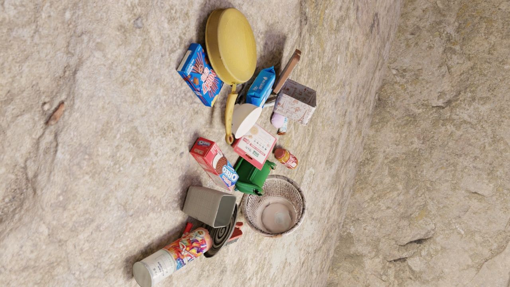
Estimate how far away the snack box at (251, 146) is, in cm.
116.9
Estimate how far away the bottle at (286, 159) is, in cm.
149.7
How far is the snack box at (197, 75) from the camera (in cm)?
92.6
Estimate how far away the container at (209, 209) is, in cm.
100.9
